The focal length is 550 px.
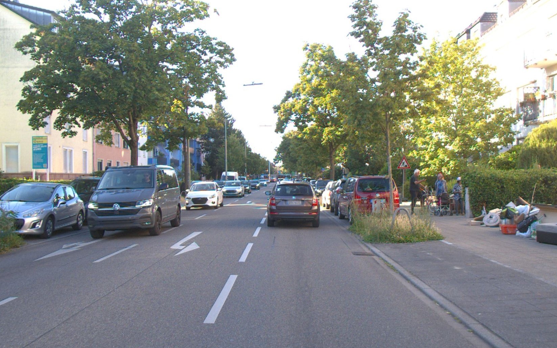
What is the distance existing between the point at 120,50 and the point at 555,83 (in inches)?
872

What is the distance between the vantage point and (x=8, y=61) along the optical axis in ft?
137

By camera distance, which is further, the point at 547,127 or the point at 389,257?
the point at 547,127

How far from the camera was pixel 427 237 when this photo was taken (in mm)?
13592

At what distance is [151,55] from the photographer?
26.0m

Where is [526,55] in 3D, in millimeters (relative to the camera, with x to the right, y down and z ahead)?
(13442, -6089, 29337)

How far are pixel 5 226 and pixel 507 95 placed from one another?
3082 cm

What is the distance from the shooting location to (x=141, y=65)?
22.5m

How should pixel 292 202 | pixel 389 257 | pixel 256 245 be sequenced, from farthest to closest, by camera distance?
pixel 292 202, pixel 256 245, pixel 389 257

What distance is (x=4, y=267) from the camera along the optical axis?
1024 centimetres

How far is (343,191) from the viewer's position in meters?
21.2

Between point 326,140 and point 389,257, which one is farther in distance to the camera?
point 326,140

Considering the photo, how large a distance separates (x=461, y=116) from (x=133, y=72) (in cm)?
1685

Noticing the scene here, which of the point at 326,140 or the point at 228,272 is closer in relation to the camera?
the point at 228,272

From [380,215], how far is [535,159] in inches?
538

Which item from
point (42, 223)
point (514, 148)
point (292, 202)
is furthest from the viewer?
point (514, 148)

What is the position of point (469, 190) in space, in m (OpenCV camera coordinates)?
(7.05, 0.60, 20.04)

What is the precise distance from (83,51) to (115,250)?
14435 millimetres

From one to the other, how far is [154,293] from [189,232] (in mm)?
8461

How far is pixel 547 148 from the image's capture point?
958 inches

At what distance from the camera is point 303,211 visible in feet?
55.3

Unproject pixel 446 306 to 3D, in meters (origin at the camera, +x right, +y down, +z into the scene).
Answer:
(2.14, 1.60, 6.89)

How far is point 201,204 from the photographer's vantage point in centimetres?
3040
